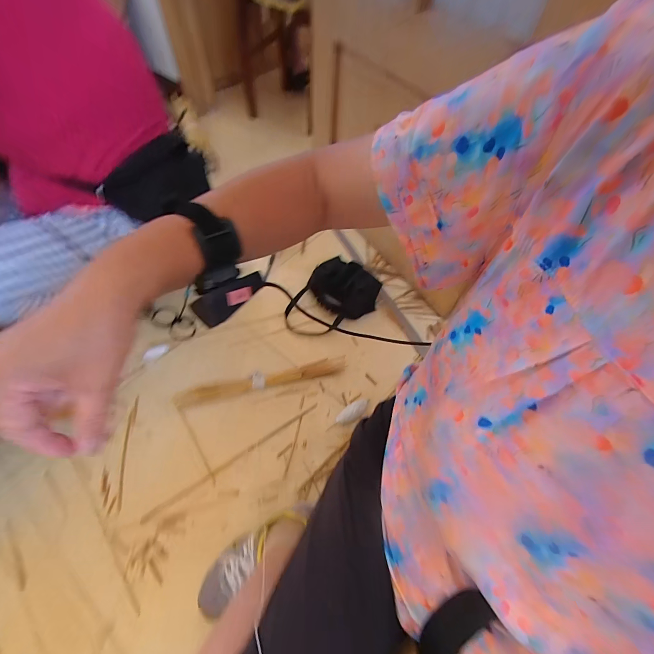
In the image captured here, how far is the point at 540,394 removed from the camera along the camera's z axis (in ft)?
0.641

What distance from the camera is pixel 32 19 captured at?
1.320 feet

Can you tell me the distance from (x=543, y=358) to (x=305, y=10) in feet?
5.342

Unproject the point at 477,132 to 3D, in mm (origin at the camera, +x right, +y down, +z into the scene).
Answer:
(96, -125, 205)

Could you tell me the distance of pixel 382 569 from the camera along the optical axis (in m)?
0.385

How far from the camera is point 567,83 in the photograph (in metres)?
0.168

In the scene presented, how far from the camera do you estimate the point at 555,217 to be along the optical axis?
0.189 metres

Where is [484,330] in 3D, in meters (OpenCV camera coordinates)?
(0.121, 0.002, 0.245)

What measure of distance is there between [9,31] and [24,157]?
0.181 m

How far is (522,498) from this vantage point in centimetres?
21.7

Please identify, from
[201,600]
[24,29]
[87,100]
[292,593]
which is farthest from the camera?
[201,600]

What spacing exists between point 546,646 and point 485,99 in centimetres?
36.4

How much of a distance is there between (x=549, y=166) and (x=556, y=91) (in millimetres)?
36

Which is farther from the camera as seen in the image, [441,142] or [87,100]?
[87,100]

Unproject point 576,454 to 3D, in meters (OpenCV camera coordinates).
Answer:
(0.145, 0.074, 0.186)

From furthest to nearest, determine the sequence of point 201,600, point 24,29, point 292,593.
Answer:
point 201,600 → point 24,29 → point 292,593

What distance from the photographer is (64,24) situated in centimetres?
42.0

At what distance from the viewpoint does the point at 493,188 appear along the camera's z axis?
0.693 feet

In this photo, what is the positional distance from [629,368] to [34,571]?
928 millimetres

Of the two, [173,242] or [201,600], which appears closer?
[173,242]

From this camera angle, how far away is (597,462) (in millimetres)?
178

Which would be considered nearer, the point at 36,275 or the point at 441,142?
the point at 441,142

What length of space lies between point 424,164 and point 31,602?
0.922m
